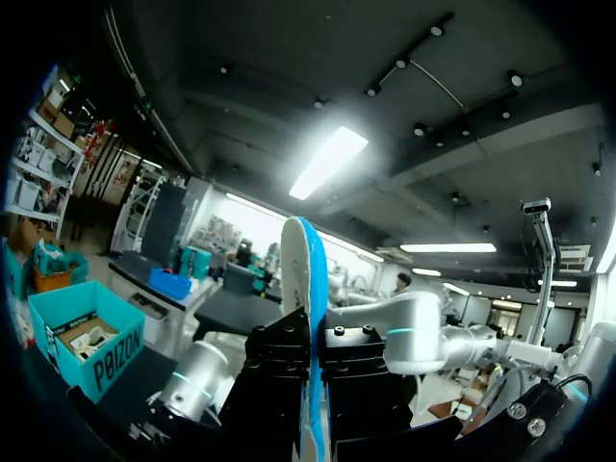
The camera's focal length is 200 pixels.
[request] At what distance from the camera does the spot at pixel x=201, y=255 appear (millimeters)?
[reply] 1906 mm, roughly.
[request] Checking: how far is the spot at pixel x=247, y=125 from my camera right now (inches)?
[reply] The camera is 114.6 in from the spot at pixel x=247, y=125.
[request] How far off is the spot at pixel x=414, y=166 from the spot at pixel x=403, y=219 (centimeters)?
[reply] That's roughly 205.1 cm.
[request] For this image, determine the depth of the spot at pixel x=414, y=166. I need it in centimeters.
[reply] 220.4 cm, roughly.
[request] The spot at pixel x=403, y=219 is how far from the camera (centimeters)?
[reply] Roughly 406.9 cm from the viewpoint.
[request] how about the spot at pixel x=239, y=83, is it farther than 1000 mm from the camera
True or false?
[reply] true
